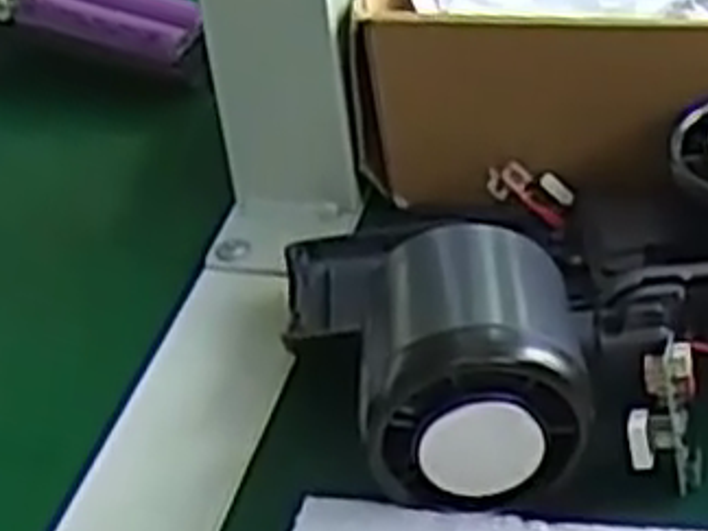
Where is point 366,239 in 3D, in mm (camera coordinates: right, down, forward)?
(4, -8, 422)

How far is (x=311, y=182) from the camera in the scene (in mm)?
459

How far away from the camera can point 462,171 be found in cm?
44.3

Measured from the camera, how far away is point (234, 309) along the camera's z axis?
43.9cm

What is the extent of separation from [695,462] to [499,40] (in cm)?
13.4

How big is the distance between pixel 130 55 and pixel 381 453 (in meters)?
0.245

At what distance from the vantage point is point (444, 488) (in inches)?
13.74

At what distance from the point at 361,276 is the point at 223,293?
46 millimetres

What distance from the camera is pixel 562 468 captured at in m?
0.348

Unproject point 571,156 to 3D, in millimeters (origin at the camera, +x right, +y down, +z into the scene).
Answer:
(66, -33, 430)

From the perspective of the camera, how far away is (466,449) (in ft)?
1.116

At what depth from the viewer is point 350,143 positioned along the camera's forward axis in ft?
1.474

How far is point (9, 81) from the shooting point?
0.571 meters

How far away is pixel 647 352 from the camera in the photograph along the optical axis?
35.3 centimetres

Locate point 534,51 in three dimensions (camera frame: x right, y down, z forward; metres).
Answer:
(0.052, -0.062, 0.409)

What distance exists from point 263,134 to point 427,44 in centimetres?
6.4

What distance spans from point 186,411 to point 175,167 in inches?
4.80
